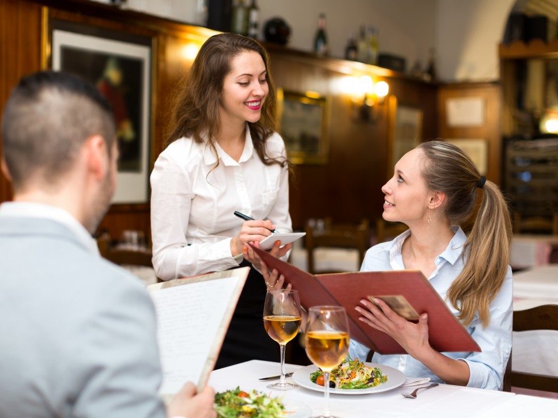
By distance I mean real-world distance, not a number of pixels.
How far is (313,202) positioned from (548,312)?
5.11 metres

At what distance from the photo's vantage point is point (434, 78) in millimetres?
9276

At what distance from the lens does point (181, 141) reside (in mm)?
2282

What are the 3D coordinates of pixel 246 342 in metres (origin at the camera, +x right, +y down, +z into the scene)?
(-0.11, 0.44, 2.31)

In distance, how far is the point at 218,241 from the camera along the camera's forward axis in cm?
231

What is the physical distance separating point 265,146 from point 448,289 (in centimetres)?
84

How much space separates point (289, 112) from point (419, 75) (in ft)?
9.10

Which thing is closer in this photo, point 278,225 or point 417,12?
point 278,225

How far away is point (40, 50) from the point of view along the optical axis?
4515 millimetres

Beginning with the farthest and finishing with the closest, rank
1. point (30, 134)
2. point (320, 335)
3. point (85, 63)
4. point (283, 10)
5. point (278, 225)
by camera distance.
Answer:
1. point (283, 10)
2. point (85, 63)
3. point (278, 225)
4. point (320, 335)
5. point (30, 134)

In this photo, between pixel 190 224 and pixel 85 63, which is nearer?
pixel 190 224

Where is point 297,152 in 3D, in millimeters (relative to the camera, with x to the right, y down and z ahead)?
(184, -552, 6933)

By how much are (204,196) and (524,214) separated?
7588 millimetres

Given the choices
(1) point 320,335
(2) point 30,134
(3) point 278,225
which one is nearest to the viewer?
(2) point 30,134

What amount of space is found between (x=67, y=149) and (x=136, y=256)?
247 cm

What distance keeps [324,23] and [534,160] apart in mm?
3417

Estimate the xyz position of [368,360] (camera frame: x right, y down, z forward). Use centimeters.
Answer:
(28, 48, 222)

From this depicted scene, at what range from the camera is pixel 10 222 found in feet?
3.16

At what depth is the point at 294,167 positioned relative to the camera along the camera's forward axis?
2.60m

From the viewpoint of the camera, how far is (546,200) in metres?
8.85

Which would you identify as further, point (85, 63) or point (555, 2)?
point (555, 2)

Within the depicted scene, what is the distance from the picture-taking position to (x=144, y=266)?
3.86m

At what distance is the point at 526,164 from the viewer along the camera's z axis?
8.94 m
